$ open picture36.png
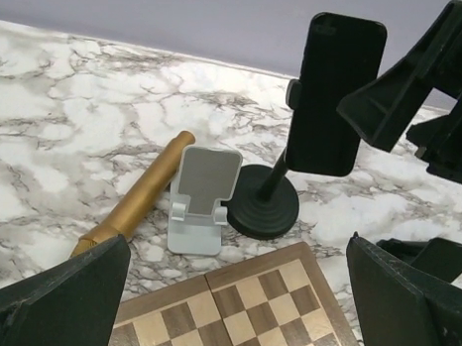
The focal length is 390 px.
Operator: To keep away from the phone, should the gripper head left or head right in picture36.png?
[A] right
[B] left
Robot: [B]
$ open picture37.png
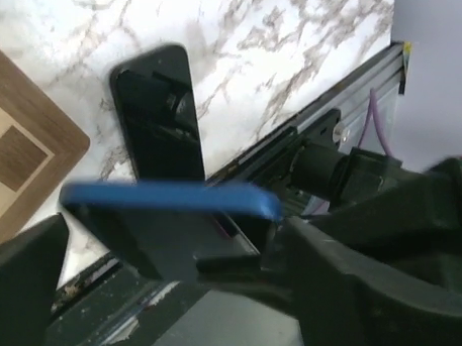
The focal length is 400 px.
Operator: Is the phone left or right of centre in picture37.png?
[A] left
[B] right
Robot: [A]
